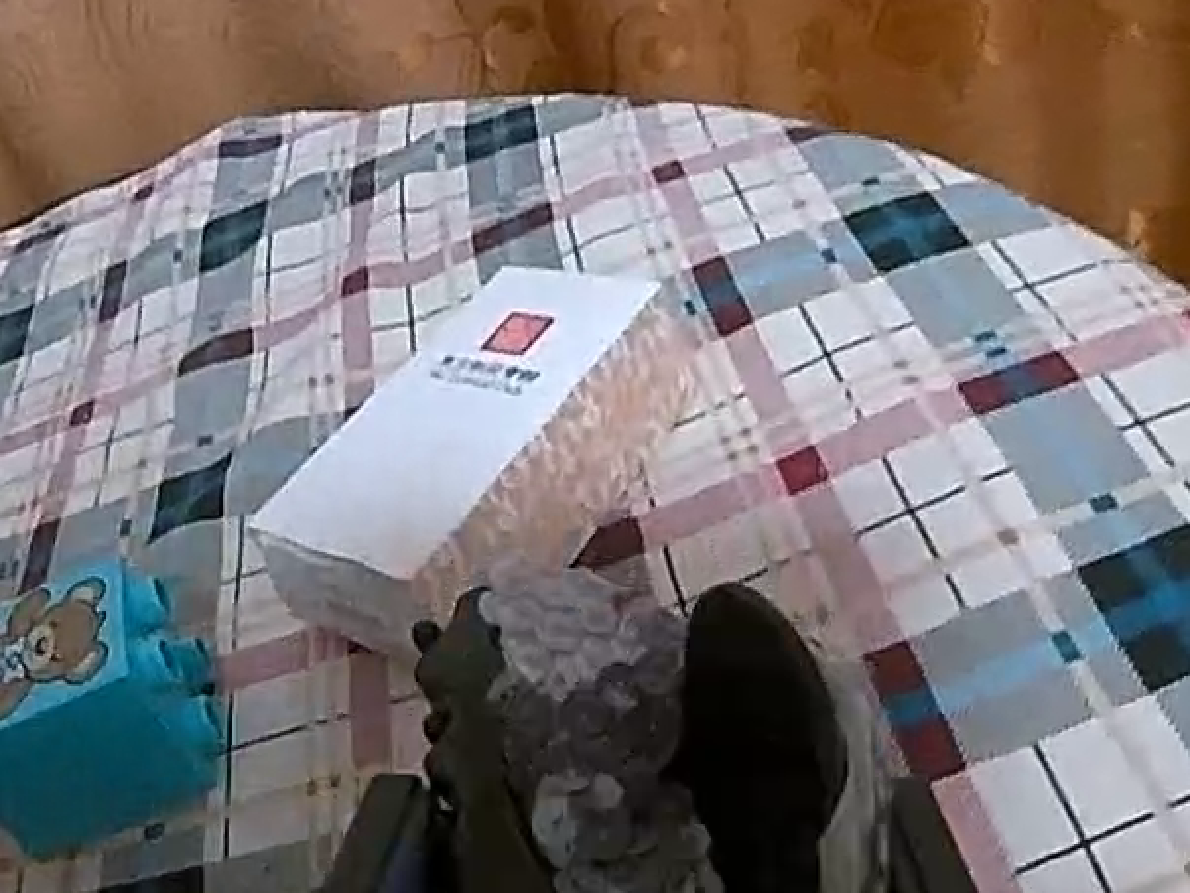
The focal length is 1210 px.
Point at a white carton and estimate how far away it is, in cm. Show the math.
Pixel: (532, 405)
Edges: (332, 630), (643, 279)
Span in pixels = sqrt((643 - 332)^2 + (630 - 279)^2) = 469 px
Real span: about 8.3 cm
Depth = focal length * real span / span in pixels = 1210 * 8.3 / 469 = 21.4 cm
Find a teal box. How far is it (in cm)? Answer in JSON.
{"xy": [73, 716], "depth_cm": 17.2}
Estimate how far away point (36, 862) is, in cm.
18.6
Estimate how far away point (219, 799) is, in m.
0.189
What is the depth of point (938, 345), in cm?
21.6
